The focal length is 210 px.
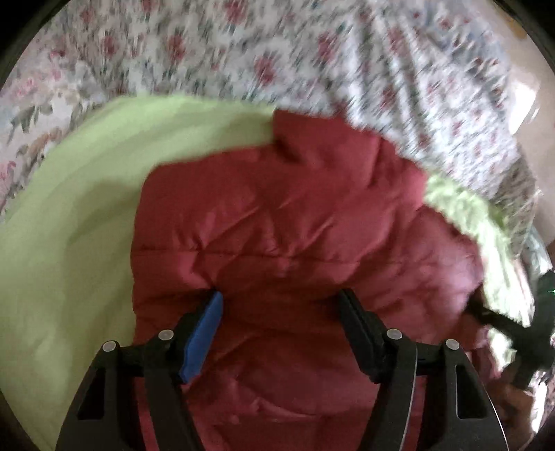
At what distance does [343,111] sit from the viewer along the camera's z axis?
29.6 centimetres

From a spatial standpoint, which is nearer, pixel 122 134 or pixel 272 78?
pixel 122 134

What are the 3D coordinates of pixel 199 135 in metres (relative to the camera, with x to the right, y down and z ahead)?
(-0.100, -0.125, 0.232)

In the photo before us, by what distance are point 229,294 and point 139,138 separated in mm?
237

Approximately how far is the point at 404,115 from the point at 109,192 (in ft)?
1.49

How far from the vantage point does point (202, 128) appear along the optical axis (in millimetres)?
238

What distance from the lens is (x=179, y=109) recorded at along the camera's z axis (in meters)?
0.25

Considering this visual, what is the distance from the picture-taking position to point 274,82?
257mm

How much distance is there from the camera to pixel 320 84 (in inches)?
10.19

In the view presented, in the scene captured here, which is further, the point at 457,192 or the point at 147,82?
the point at 457,192

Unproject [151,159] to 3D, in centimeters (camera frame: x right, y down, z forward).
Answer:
(-14.9, -8.8, 20.4)

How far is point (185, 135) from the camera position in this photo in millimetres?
227

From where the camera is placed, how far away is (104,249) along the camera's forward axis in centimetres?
15.7

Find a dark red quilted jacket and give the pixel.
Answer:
(284, 243)

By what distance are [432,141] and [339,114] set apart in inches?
8.42

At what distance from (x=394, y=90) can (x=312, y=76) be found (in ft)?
0.46

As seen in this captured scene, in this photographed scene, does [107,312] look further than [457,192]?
No

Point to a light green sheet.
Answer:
(69,243)

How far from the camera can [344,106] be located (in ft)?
0.94
